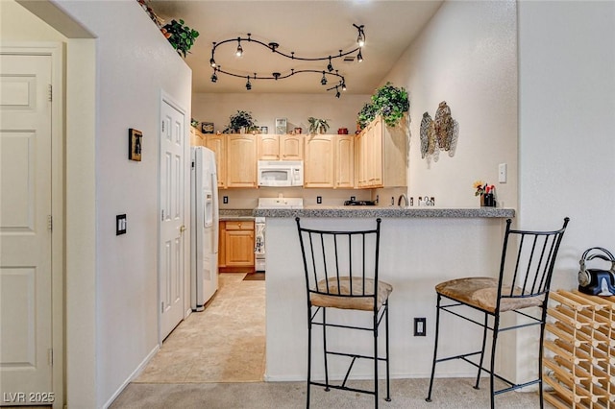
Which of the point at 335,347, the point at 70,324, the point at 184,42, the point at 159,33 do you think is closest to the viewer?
the point at 70,324

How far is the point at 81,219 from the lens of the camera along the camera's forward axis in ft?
6.02

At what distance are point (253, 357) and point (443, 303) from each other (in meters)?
1.43

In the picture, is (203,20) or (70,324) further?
(203,20)

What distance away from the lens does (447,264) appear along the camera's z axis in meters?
2.24

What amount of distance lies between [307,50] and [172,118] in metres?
1.87

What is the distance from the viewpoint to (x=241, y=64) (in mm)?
4520

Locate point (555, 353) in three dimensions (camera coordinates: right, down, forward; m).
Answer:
(1.47, 0.88, 2.02)

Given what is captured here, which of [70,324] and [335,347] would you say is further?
[335,347]

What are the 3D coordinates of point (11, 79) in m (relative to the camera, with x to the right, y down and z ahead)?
(-1.64, -0.70, 1.89)

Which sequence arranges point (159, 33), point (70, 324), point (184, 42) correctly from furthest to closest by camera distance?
point (184, 42), point (159, 33), point (70, 324)

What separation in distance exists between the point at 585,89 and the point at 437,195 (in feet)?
4.64

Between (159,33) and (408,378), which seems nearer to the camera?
(408,378)

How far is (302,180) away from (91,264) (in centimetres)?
402

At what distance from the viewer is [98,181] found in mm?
1870

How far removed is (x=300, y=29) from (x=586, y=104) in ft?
8.47

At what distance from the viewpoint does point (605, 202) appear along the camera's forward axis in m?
2.11

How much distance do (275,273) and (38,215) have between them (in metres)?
1.38

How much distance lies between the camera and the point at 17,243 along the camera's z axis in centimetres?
190

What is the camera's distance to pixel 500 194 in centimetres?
227

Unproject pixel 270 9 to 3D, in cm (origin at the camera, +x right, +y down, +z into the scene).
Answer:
(-34, -181, 316)

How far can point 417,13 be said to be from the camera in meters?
3.29

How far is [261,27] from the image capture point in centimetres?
349
